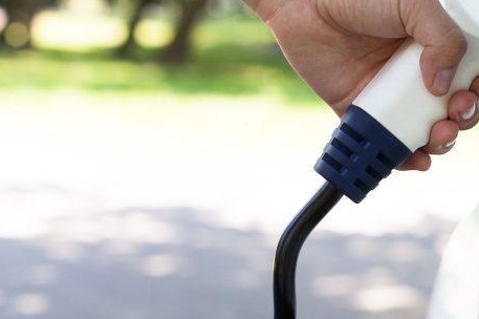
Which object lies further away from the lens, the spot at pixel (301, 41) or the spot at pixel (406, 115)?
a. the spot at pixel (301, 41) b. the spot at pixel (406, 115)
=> a
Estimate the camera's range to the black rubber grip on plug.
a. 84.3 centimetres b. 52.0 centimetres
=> a
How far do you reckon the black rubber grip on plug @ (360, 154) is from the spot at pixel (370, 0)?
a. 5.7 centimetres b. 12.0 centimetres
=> b
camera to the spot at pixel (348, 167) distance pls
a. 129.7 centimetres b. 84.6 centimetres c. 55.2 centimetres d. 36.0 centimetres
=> b
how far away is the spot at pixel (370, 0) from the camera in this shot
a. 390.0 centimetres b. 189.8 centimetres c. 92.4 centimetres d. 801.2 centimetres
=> c
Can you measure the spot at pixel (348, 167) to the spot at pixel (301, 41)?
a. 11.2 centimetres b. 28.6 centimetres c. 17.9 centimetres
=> c
